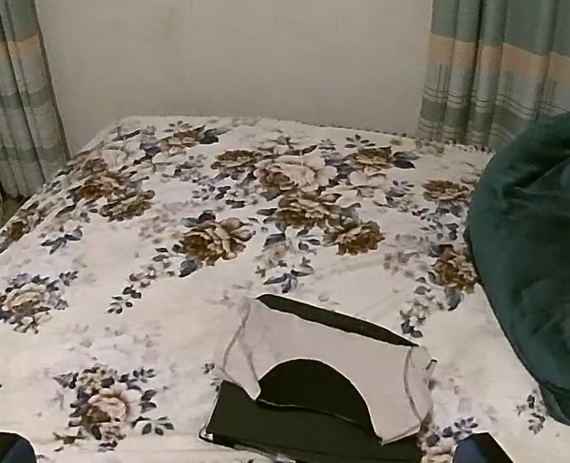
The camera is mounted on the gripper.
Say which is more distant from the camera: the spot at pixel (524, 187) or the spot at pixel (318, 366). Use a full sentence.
Between the spot at pixel (318, 366) and the spot at pixel (524, 187), the one that lies farther from the camera is the spot at pixel (524, 187).
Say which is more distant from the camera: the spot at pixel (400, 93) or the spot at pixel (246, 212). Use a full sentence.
Between the spot at pixel (246, 212) and the spot at pixel (400, 93), the one that lies farther from the camera is the spot at pixel (400, 93).
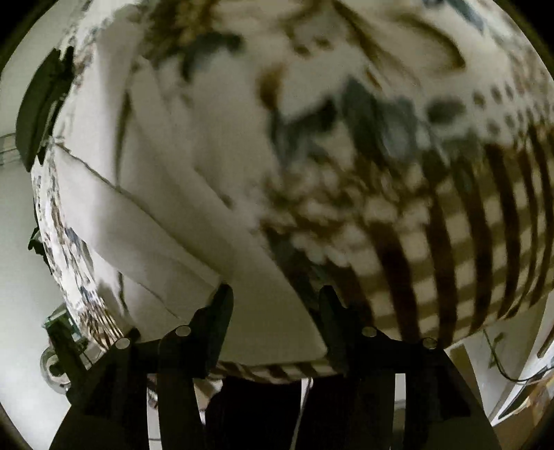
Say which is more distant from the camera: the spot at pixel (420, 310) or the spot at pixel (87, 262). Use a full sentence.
Between the spot at pixel (87, 262) and the spot at pixel (420, 310), the one that lies farther from the camera is the spot at pixel (87, 262).
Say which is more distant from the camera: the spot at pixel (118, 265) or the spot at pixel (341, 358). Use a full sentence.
Between the spot at pixel (341, 358) and the spot at pixel (118, 265), the one that lies farther from the camera is the spot at pixel (118, 265).
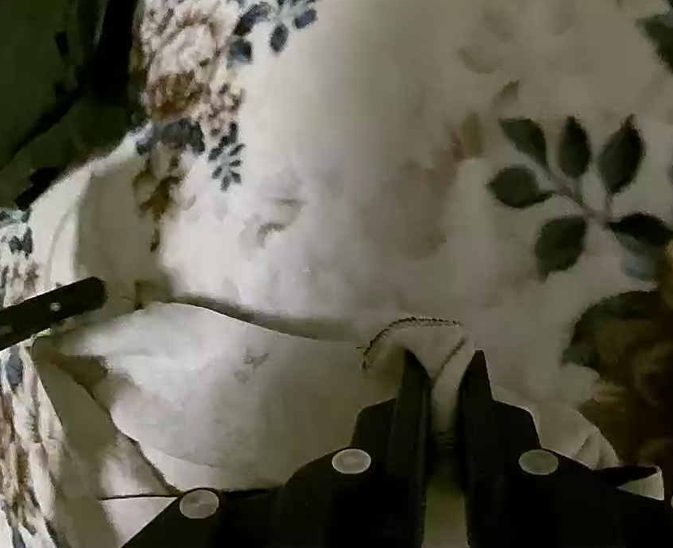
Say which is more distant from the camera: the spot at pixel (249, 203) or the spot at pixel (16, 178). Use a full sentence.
Between the spot at pixel (16, 178) and the spot at pixel (249, 203), the one that lies farther from the camera is the spot at pixel (16, 178).
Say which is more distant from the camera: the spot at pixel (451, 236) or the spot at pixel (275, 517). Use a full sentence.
Between the spot at pixel (275, 517) and the spot at pixel (451, 236), the one that lies farther from the camera is the spot at pixel (451, 236).
